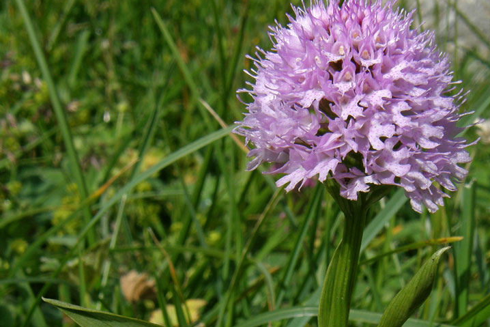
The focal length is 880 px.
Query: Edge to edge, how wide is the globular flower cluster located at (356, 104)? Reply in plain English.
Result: Something like 3.6cm.
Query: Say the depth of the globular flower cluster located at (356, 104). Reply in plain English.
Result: The camera is 12.7cm from the globular flower cluster located at (356, 104).
